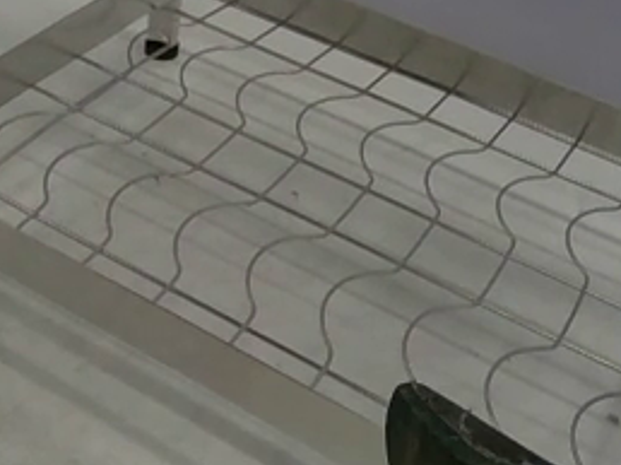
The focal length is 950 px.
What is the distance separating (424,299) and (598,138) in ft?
0.45

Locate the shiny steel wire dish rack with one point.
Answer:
[364, 239]

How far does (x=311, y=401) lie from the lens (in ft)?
1.12

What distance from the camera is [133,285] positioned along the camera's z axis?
469mm

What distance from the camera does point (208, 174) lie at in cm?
55.0

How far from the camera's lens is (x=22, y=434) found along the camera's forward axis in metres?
0.39

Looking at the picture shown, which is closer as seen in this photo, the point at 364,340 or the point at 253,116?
the point at 364,340

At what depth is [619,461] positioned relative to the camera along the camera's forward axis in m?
0.45

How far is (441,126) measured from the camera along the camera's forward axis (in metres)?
0.63

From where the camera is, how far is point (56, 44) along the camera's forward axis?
0.52m

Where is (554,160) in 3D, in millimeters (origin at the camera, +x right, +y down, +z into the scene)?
(151, -44, 625)

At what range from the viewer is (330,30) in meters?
0.62

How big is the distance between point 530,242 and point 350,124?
0.448ft

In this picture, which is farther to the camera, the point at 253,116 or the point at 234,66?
the point at 234,66

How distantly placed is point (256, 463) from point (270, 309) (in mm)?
94

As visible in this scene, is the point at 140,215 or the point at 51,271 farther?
the point at 140,215

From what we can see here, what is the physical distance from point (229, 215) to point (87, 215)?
7.8 centimetres

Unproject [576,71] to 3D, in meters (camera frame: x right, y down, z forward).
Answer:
(0.172, -0.105, 0.658)
